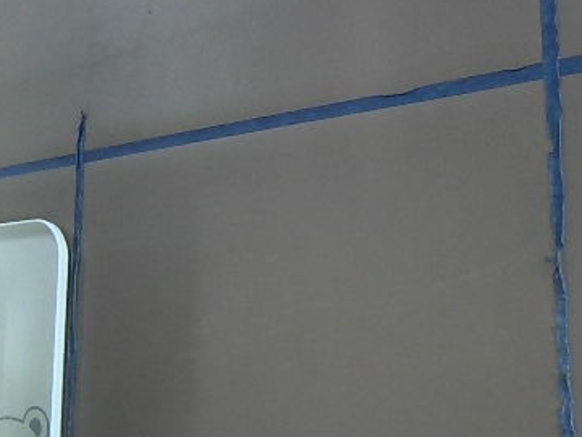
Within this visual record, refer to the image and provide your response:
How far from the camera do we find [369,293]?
0.470m

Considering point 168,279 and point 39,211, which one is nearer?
point 168,279

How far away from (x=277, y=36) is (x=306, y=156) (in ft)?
0.309

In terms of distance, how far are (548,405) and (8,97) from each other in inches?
21.84

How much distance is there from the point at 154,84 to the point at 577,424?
1.328 ft

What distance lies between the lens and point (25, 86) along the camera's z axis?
0.705 meters

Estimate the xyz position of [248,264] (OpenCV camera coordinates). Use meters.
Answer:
(-0.030, 0.033, 0.530)

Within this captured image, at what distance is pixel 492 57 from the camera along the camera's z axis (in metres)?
0.441

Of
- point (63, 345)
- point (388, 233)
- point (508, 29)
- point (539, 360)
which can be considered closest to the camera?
point (539, 360)

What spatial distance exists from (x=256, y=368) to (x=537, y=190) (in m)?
0.226

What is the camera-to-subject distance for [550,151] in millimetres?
413

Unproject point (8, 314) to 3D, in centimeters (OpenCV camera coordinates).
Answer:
(-24.5, 8.4, 67.6)

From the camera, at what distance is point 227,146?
1.822 ft

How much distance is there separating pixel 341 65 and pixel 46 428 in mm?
383

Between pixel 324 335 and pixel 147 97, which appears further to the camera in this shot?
pixel 147 97

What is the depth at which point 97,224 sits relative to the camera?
0.626 m

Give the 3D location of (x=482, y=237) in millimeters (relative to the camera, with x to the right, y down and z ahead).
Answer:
(112, 11, 431)

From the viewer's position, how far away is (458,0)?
1.505ft

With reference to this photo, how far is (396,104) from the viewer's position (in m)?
0.475

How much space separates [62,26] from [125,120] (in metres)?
0.127

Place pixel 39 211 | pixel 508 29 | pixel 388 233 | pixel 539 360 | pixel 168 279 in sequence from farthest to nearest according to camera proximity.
pixel 39 211 > pixel 168 279 > pixel 388 233 > pixel 508 29 > pixel 539 360

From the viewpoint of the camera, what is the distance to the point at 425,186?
1.497 ft

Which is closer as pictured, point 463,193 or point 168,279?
point 463,193
